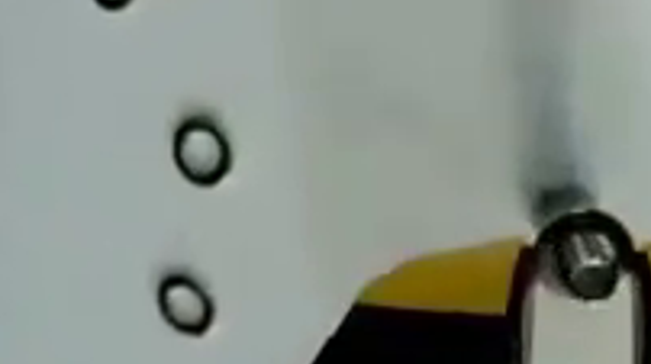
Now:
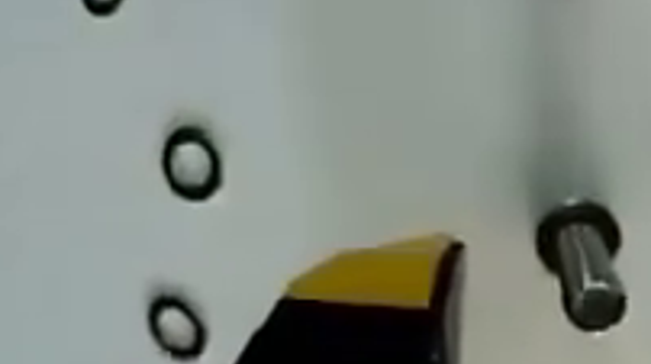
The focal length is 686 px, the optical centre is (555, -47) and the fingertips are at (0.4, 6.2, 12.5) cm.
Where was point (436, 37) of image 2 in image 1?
[433, 39]
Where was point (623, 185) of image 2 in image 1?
[608, 187]
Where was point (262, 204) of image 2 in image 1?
[271, 191]
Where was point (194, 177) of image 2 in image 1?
[204, 164]
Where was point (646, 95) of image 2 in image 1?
[627, 100]
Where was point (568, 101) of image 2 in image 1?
[557, 105]
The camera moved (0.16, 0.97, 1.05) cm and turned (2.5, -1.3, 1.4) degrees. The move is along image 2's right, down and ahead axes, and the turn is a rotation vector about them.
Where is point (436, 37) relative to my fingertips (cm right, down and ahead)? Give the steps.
Same point in image 1: (433, 39)
Lens distortion: small
Corrected for the turn = (433, 39) rotated by (-2.5, 1.3, -1.4) degrees = (451, 72)
Disparity in y = 72 - 37 = 35 px
Pixels from centre = 72 - (-47) = 119 px
Depth = (focal length · move down - pixels from centre · move ahead) / disparity = (686 · 0.97 - 119 · 1.05) / 35 = (665.42 - 124.95) / 35 = 540.47 / 35 = 15.4 cm
Right of the camera = (x - centre x) · depth / focal length = (436 - 555) · 15.4 / 686 = -2.7 cm
Down from the camera = (y - centre y) · depth / focal length = (37 - (-47)) · 15.4 / 686 = 1.9 cm
Offset = (right, down, depth) - fingertips = (-2.7, 1.9, 15.4) - (0.4, 6.2, 12.5) = (-3.1, -4.3, 2.9) cm
Is that point where the fingertips would close? no
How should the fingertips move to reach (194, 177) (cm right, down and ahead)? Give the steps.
Same point in image 1: (204, 164)
Lens distortion: large, but it has little effect on this depth
Corrected for the turn = (204, 164) rotated by (-2.5, 1.3, -1.4) degrees = (224, 203)
Disparity in x = 224 - 194 = 30 px
Pixels from centre = 224 - 555 = -331 px
Depth = (focal length · move right - pixels from centre · move ahead) / disparity = (686 · 0.16 - (-331) · 1.05) / 30 = (109.76 - (-347.55)) / 30 = 457.31 / 30 = 15.2 cm
Right of the camera ≈ -9.2 cm
Down from the camera ≈ 5.8 cm
Offset = (right, down, depth) - fingertips = (-9.2, 5.8, 15.2) - (0.4, 6.2, 12.5) = (-9.6, -0.4, 2.7) cm
Is that point where the fingertips would close? no
